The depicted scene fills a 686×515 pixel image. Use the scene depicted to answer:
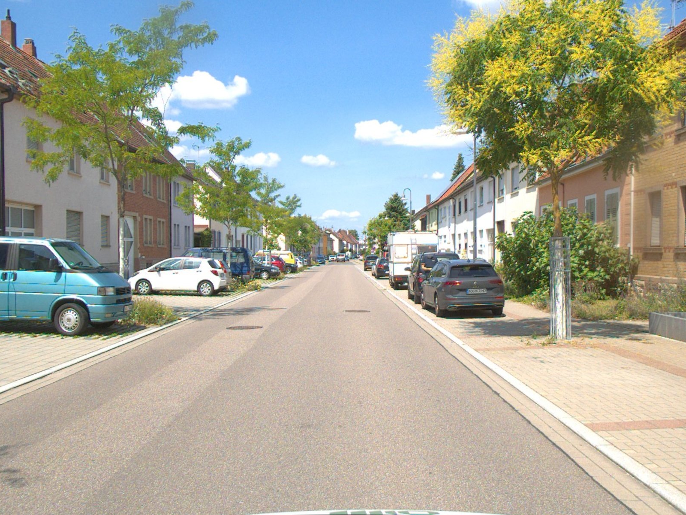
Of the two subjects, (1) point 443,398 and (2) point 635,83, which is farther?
(2) point 635,83

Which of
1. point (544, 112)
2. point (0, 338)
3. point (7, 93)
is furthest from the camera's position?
point (7, 93)

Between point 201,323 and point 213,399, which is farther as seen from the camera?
point 201,323

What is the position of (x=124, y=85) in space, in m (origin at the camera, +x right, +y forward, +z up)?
(-4.68, 14.84, 3.50)

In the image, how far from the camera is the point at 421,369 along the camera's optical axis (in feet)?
32.2

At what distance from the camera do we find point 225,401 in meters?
7.28

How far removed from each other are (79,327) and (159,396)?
676 cm

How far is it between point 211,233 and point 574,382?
2212 inches

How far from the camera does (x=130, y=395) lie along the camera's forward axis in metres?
7.74

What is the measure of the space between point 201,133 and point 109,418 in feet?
39.1

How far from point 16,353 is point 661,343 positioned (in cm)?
1084

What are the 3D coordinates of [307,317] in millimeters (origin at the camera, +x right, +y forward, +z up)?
(-947, 18591, -1538)

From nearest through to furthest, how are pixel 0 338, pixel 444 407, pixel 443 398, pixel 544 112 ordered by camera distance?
pixel 444 407 < pixel 443 398 < pixel 544 112 < pixel 0 338

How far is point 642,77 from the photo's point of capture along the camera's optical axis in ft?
34.0

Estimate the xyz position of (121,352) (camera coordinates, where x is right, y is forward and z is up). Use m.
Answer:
(-3.78, 11.86, -1.54)

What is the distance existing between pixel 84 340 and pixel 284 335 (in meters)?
3.81

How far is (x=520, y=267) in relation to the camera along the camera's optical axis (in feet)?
76.0

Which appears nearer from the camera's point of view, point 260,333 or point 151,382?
point 151,382

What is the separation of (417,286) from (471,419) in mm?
16435

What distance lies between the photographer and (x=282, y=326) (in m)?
16.0

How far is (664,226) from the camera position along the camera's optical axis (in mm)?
19293

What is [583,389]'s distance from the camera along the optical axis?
8.18 metres

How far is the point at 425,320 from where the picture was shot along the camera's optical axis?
18.0 m
